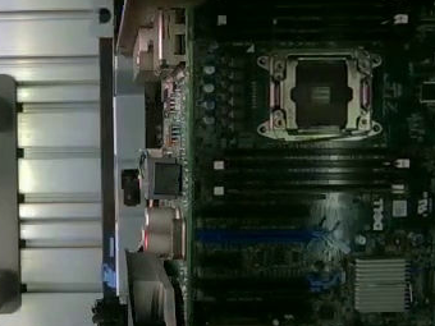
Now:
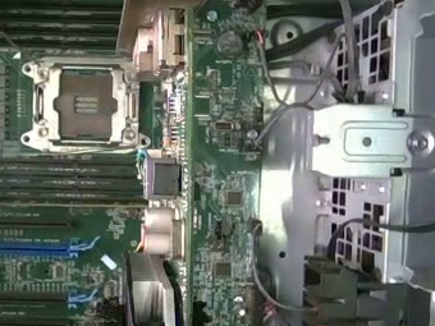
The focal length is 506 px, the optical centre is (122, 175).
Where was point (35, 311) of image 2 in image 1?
[271, 296]
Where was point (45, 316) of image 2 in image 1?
[282, 301]
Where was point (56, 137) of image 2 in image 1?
[294, 126]
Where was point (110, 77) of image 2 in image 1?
[345, 66]
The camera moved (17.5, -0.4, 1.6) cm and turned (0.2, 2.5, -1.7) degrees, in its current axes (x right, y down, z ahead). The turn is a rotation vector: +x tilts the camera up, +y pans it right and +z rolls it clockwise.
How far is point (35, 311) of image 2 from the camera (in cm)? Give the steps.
Match in image 1: (271, 296)
Lens distortion: small
With the camera's turn undone = (271, 296) rotated by (-0.2, -2.5, 1.7) degrees = (244, 300)
Shift in x = 244 - 35 = 209 px
Pixels from centre = 244 - 122 = 122 px
Depth = (focal length × move right - pixels from centre × move ahead) / shift = (506 × 17.5 - 122 × 1.6) / 209 = (8855 - 195.2) / 209 = 8659.8 / 209 = 41.4 cm
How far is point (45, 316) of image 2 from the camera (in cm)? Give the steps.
Match in image 1: (282, 301)
Lens distortion: small
With the camera's turn undone = (282, 301) rotated by (-0.2, -2.5, 1.7) degrees = (254, 306)
Shift in x = 254 - 45 = 209 px
Pixels from centre = 254 - 122 = 132 px
Depth = (focal length × move right - pixels from centre × move ahead) / shift = (506 × 17.5 - 132 × 1.6) / 209 = (8855 - 211.2) / 209 = 8643.8 / 209 = 41.4 cm
